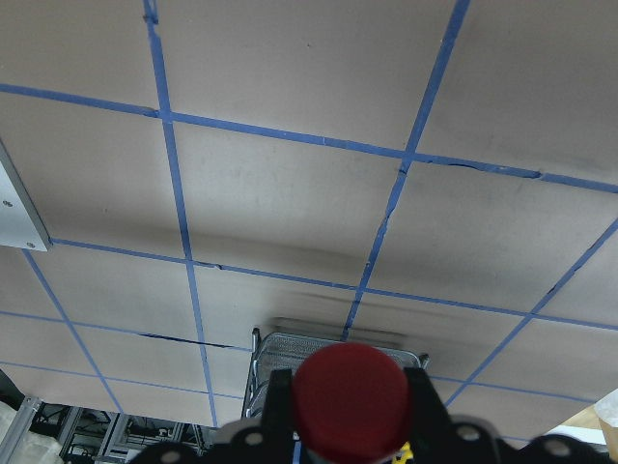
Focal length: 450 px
Measured from the camera, is the spot at pixel (366, 427) farther than the spot at pixel (60, 116)?
A. No
B. Yes
A.
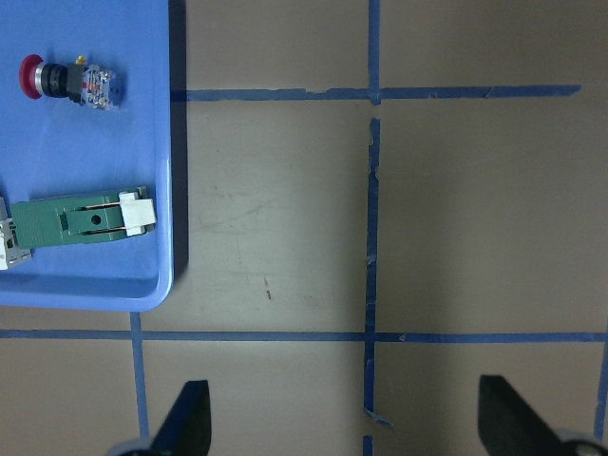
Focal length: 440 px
Measured from the camera, is the spot at pixel (196, 425) farther than the spot at pixel (400, 58)?
A. Yes
B. No
B.
